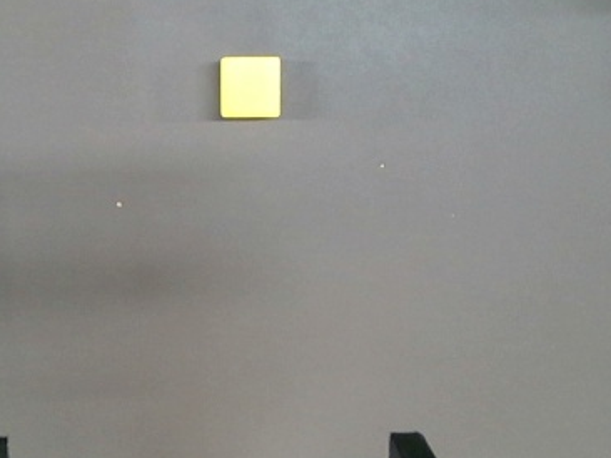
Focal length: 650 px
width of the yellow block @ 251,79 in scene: 5 cm
